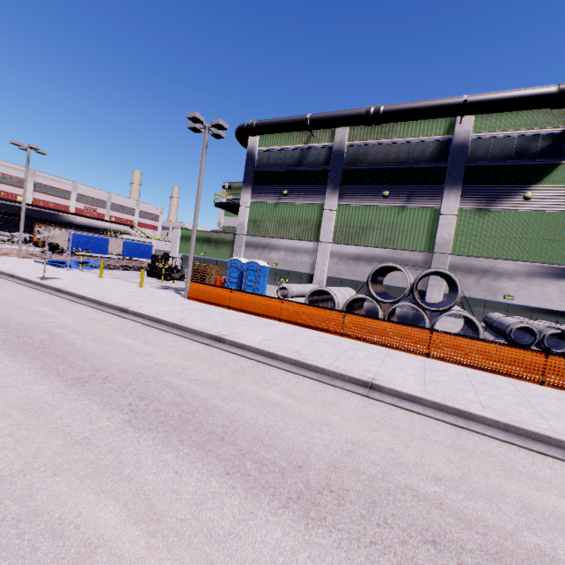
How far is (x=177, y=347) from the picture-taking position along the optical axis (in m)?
8.63

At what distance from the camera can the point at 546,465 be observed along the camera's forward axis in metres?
5.13

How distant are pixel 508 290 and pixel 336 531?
19.0 m

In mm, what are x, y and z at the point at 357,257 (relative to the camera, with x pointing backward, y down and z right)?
(-21000, -1870, 5545)

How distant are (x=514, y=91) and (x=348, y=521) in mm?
21863

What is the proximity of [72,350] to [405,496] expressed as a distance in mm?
7900

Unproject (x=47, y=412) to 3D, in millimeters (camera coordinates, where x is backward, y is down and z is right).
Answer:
(-4598, 2119, -3829)

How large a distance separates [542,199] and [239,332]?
18.8 m

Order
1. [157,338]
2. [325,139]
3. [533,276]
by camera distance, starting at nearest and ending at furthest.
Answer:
[157,338] < [533,276] < [325,139]

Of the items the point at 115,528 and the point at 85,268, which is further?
the point at 85,268

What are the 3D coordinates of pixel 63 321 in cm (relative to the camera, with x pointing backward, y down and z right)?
(-954, 133, -741)

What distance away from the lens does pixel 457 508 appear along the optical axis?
12.5ft

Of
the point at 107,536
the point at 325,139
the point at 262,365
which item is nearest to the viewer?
the point at 107,536

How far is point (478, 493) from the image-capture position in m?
4.15

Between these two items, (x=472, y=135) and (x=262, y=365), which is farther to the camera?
(x=472, y=135)

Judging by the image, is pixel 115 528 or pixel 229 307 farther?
pixel 229 307

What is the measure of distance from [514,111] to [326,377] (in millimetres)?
20314

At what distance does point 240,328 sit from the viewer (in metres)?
11.0

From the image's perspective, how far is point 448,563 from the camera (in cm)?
303

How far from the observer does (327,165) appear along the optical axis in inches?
875

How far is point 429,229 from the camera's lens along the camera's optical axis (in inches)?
744

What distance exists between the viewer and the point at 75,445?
3.97 m

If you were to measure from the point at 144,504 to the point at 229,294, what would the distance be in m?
11.7
